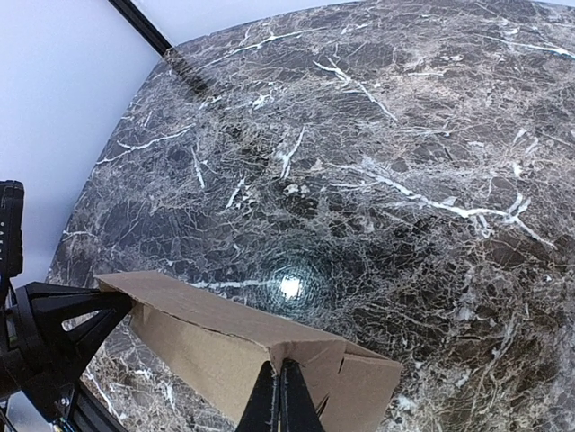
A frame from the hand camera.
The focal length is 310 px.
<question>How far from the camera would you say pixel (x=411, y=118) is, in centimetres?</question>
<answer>Looks like 28.7 centimetres.</answer>
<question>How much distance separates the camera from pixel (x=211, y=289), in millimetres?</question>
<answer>The depth is 307 millimetres.</answer>
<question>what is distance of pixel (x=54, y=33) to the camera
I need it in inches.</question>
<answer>Roughly 18.2 inches.</answer>
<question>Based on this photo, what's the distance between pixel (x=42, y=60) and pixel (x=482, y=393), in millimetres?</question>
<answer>Somewhere around 845 millimetres.</answer>
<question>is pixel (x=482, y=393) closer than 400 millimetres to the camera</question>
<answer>Yes</answer>
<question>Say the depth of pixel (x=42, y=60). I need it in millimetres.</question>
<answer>Roughly 458 millimetres from the viewpoint.</answer>
